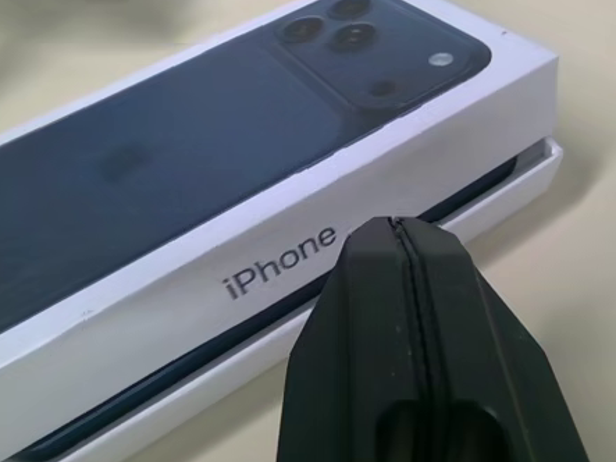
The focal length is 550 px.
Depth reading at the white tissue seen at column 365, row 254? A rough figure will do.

I can't answer that: there isn't a white tissue in the photo.

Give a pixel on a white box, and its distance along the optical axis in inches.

column 538, row 164, 6 in

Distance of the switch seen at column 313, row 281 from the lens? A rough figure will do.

The camera can't see the switch from here.

